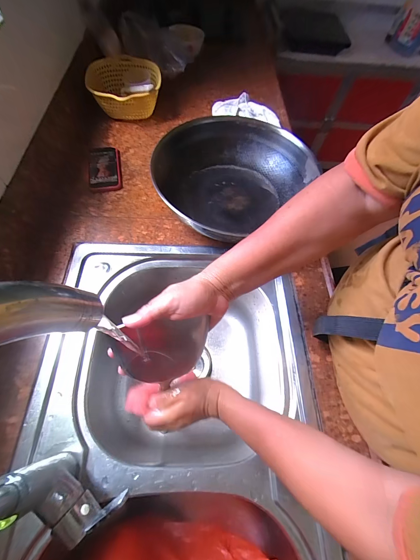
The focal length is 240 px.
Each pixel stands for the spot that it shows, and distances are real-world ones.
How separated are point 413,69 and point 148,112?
1.247m

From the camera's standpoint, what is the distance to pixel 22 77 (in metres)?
0.634

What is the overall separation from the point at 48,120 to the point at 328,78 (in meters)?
1.179

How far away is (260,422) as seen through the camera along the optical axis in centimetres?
30.2

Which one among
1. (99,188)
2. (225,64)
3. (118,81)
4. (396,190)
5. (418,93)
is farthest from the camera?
(418,93)

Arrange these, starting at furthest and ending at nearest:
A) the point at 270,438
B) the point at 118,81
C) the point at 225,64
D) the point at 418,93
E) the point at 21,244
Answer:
the point at 418,93, the point at 225,64, the point at 118,81, the point at 21,244, the point at 270,438

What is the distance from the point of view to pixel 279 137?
52.5 cm

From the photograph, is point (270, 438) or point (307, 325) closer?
point (270, 438)

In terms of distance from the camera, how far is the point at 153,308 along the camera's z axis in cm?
26.5

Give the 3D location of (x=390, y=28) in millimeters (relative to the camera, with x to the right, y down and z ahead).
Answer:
(776, -1084, 1059)

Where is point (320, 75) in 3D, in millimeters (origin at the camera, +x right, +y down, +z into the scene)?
(476, -888, 1063)

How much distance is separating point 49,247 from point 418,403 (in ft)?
1.759

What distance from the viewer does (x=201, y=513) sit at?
0.444 m

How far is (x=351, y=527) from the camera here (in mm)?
212

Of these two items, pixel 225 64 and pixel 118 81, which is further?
pixel 225 64

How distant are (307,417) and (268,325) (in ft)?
0.512

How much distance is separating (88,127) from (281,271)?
0.585 meters

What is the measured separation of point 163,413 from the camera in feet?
1.118

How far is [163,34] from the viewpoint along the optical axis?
0.632 metres

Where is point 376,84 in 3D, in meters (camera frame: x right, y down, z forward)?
(0.746, -0.882, 1.106)

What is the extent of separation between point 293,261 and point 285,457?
0.714 feet

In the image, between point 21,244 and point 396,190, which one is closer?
point 396,190

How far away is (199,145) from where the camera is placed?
540mm
